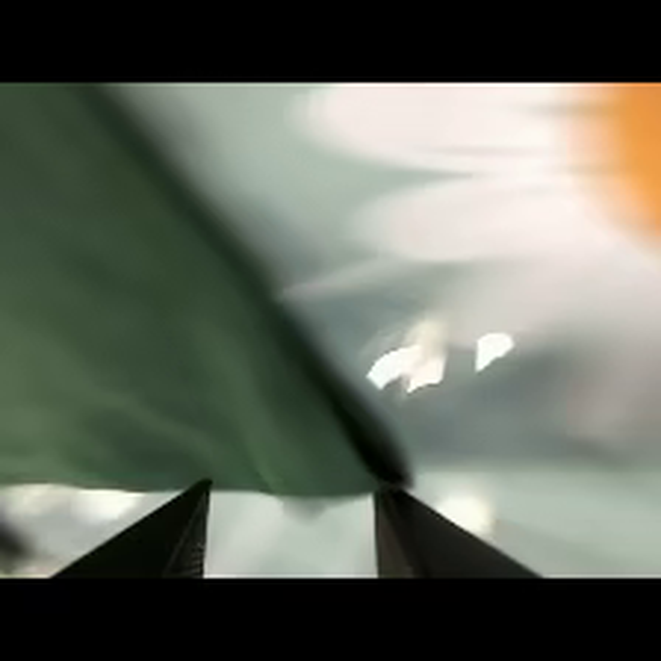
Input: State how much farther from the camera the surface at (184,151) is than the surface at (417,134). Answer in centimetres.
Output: approximately 2.8 centimetres
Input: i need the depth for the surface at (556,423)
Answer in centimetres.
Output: approximately 14.4 centimetres
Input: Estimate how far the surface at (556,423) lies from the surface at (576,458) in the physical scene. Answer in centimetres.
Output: approximately 1.1 centimetres
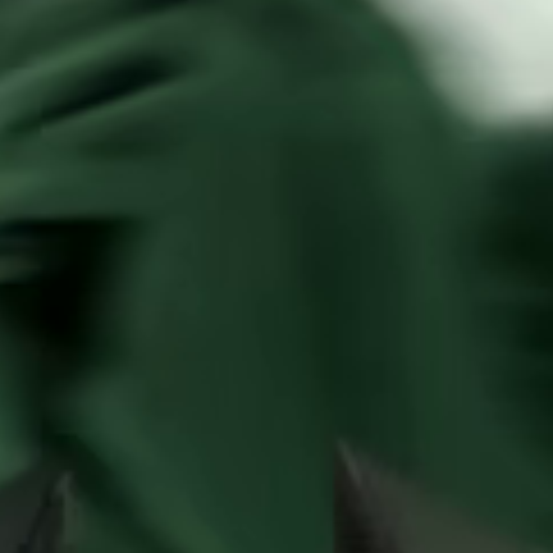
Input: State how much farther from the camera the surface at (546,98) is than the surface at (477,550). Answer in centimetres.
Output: approximately 16.3 centimetres
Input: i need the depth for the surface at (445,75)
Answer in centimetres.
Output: approximately 31.7 centimetres
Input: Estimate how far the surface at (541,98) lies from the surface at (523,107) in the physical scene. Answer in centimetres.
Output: approximately 0.6 centimetres
